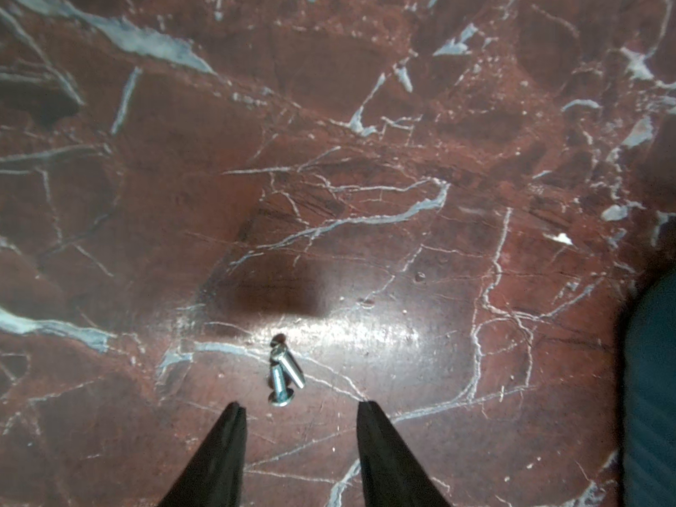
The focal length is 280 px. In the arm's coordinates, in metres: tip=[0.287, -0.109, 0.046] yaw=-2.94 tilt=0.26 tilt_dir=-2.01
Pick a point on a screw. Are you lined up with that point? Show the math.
Screw: at (280, 396)
Going straight down, the gripper lands at: (290, 355)
Offset right in the picture ≈ -0.005 m
Offset up in the picture ≈ -0.018 m
Picture right, in the arm's axes = (cos(yaw), sin(yaw)) = (cos(-2.94), sin(-2.94)) = (-0.980, -0.200)
Picture up, in the arm's axes = (-sin(yaw), cos(yaw)) = (0.200, -0.980)
Move = offset right * picture right + offset up * picture up = -0.005 * (-0.980, -0.200) + (-0.018) * (0.200, -0.980) = (0.001, 0.019) m
Target = tip + move = (0.287, -0.109) + (0.001, 0.019) = (0.288, -0.090) m
Distance to move = sqrt(0.001^2 + 0.019^2) = 0.019 m
Lined up (within 0.02 m)? 0.019 < 0.02, so yes
